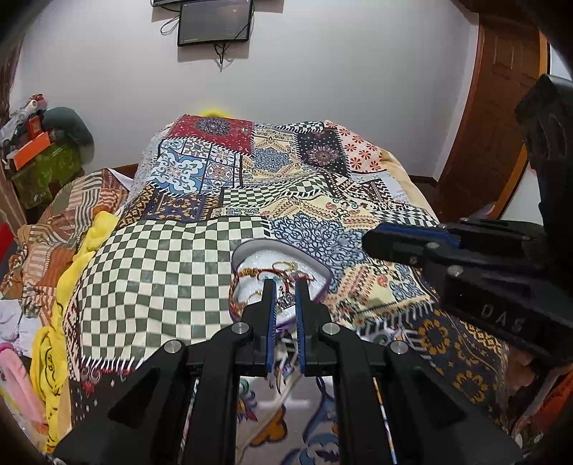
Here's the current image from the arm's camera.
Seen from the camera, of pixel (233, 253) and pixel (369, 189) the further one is pixel (369, 189).
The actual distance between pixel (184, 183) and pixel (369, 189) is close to 468 mm.
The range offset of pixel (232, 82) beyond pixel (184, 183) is 643 mm.
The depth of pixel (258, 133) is 631 mm.
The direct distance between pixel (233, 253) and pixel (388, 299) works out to 166 mm.
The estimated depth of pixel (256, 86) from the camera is 1104 mm.
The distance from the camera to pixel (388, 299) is 200 mm.
